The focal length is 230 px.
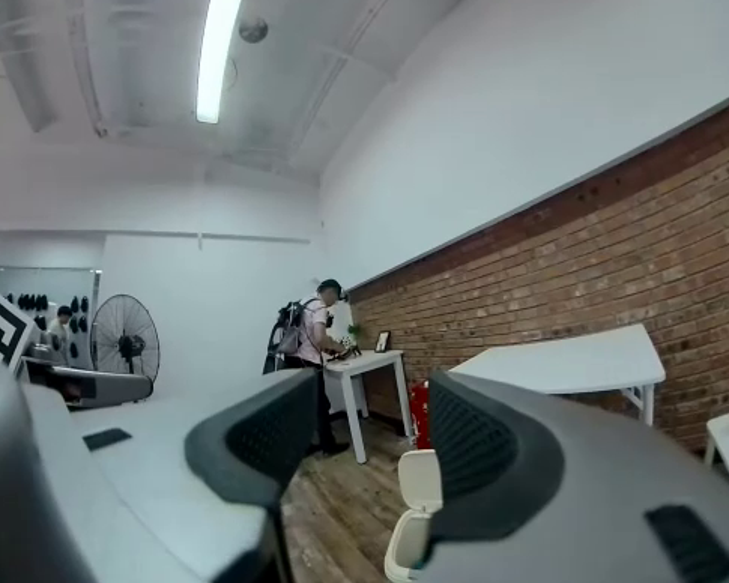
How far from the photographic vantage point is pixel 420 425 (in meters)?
1.508

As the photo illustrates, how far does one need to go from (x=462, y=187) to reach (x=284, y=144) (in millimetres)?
2255

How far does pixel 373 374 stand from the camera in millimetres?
2312

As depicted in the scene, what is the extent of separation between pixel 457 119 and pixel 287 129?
6.385ft

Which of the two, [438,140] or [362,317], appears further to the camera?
[362,317]

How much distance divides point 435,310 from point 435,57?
1.905m

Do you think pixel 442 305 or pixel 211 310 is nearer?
pixel 442 305

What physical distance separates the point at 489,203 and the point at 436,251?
1.810 feet

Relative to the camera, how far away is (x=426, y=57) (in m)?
1.141

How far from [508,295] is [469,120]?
104.8 centimetres

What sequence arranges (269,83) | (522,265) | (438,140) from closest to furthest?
(522,265) → (438,140) → (269,83)

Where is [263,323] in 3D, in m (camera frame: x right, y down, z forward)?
(-1.029, 0.345, 2.217)

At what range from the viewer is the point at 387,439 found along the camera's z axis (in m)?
1.818

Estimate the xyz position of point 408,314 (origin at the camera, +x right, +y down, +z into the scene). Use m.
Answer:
(0.356, 0.195, 1.828)

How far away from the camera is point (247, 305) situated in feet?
7.092

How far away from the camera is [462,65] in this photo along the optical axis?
0.938 meters

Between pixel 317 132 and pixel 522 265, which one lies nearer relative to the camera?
pixel 522 265

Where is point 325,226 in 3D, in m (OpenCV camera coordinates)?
(-0.501, -0.823, 2.740)

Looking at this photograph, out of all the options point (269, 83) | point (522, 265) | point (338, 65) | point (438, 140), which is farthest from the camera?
point (269, 83)

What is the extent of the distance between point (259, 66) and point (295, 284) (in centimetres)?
220.9

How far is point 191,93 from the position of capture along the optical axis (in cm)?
136.9

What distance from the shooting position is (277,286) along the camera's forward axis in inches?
92.95

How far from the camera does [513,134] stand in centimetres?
83.6
